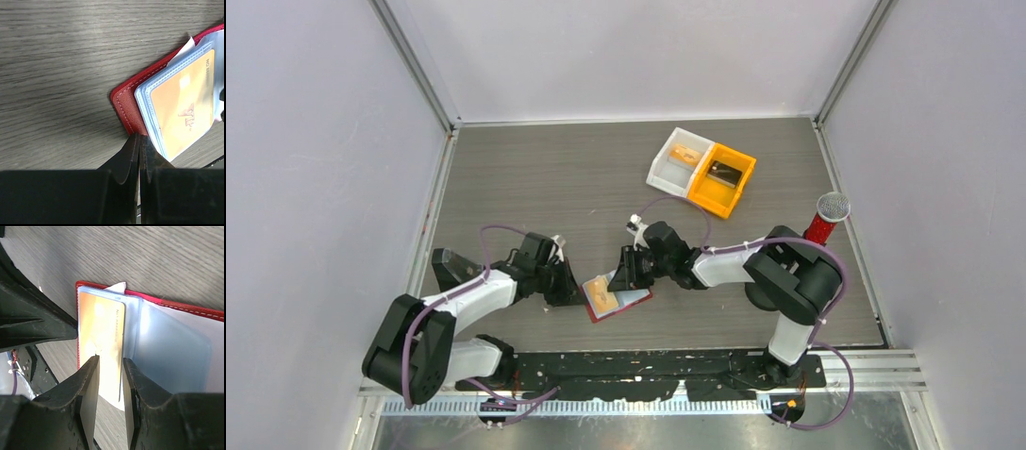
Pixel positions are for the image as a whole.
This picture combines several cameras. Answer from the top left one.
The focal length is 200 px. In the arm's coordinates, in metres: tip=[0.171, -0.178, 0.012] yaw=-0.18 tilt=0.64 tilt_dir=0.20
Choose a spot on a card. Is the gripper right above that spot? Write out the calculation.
Card: pixel (183, 112)
Where the gripper would land: (134, 134)
Error right in the picture ≈ 0.039 m
Error up in the picture ≈ 0.011 m
Picture right, in the arm's axes = (cos(yaw), sin(yaw)) = (cos(-0.18), sin(-0.18)) = (0.984, -0.179)
Picture up, in the arm's axes = (-sin(yaw), cos(yaw)) = (0.179, 0.984)
Move = error right × picture right + error up × picture up = 0.039 × (0.984, -0.179) + 0.011 × (0.179, 0.984) = (0.040, 0.004) m
New position = tip + move = (0.171, -0.178) + (0.040, 0.004) = (0.211, -0.174) m
Distance to move = √(0.040² + 0.004²) = 0.040 m
Lined up (within 0.02 m)? 0.040 ≥ 0.02, so no
